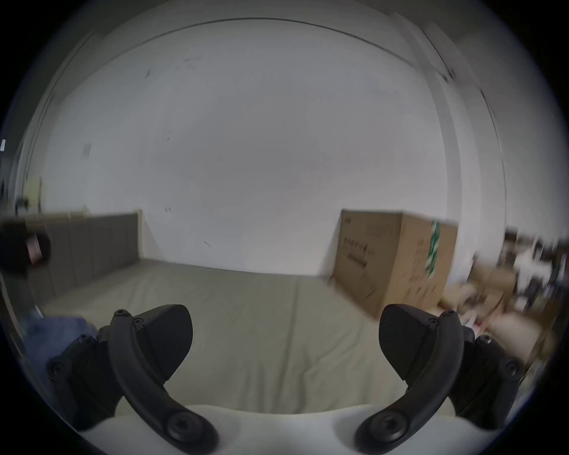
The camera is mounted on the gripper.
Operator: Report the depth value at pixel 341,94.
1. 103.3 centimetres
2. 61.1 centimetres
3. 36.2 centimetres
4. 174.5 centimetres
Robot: 1.
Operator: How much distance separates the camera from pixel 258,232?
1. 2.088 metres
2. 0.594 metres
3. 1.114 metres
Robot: 3.
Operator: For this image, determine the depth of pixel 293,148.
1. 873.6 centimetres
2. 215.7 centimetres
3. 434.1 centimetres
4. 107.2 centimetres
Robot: 4.
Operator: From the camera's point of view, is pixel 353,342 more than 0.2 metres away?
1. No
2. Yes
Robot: 2.
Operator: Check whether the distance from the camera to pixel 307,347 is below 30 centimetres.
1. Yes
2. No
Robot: 2.
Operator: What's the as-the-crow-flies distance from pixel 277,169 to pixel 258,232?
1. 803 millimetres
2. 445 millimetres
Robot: 2.
